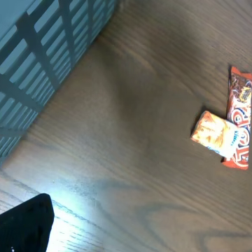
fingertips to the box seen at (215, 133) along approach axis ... 26.0 centimeters
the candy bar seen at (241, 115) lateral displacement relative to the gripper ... 14.4 centimeters right
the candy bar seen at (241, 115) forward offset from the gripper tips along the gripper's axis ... 29.9 centimeters
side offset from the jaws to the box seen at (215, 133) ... 9.1 centimeters right
